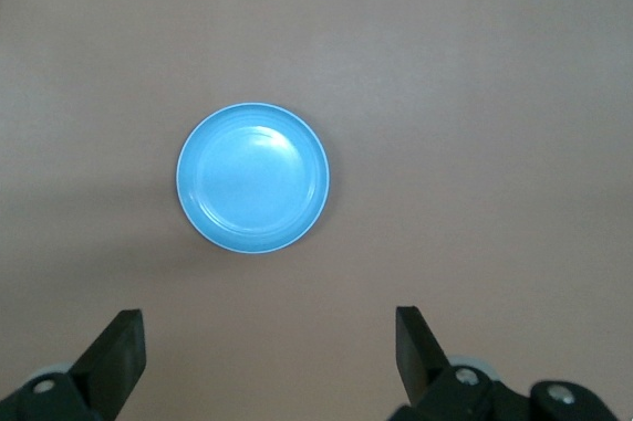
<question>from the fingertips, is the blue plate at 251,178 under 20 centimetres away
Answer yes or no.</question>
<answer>No.</answer>
